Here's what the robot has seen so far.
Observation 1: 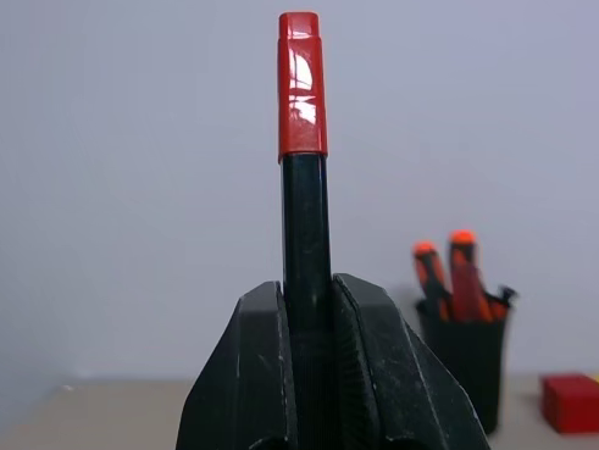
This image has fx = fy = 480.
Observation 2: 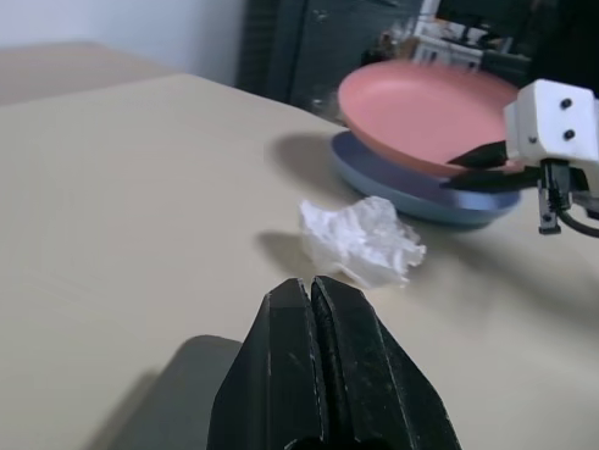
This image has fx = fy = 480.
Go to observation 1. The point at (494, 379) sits 43.8 cm from the camera.
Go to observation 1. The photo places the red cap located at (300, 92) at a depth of 11.0 cm.
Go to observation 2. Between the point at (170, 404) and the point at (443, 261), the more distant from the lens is the point at (443, 261).
